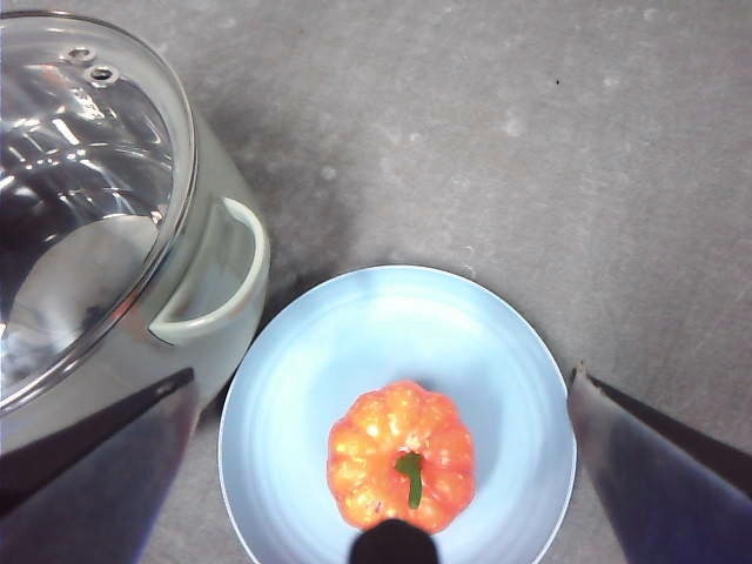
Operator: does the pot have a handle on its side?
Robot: Yes, a light-coloured one
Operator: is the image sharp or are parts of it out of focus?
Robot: Mostly sharp, gripper fingers blurry
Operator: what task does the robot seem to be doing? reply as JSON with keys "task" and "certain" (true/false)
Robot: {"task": "picking up or placing the toy pumpkin on the plate, possibly moving it to or from the pot", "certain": false}
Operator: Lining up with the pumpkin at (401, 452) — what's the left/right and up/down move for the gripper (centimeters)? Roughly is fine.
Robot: right 1, down 10
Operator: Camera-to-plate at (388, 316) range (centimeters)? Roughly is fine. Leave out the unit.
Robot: 35
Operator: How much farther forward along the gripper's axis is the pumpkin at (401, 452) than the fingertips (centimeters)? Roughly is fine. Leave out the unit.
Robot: 10
